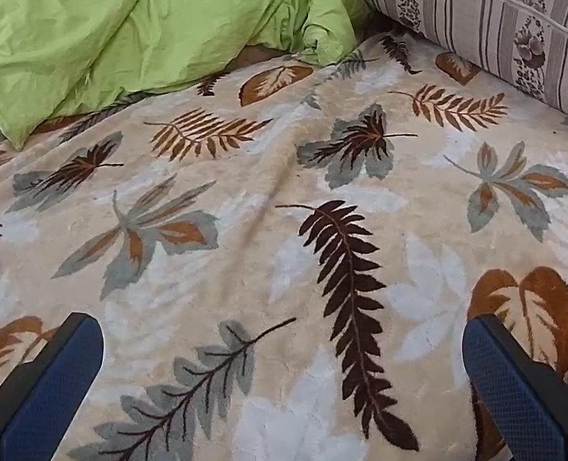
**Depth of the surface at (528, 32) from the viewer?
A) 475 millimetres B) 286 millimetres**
A

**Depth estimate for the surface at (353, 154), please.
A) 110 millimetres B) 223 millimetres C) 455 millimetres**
C

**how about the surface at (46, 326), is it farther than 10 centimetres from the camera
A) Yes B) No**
A

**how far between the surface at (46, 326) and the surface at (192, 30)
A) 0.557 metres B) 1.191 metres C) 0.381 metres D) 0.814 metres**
A

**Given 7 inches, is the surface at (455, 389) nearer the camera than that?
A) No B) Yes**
A

